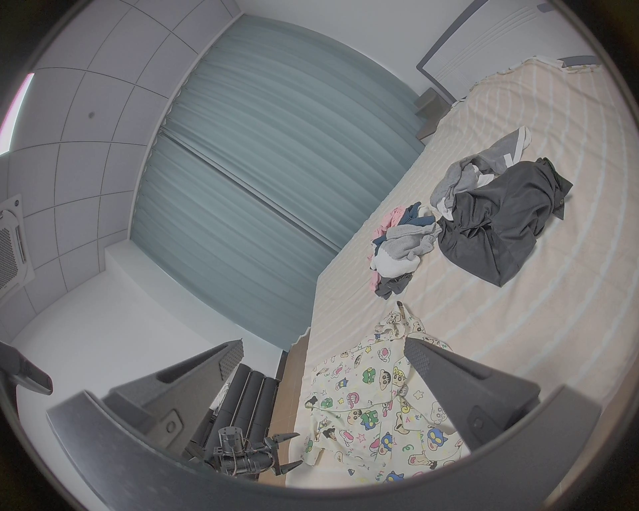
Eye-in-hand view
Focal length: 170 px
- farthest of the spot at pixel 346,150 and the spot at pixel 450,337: The spot at pixel 346,150.
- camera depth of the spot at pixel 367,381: 0.411 m.
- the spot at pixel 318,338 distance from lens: 0.850 m.
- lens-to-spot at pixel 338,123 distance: 1.293 m.
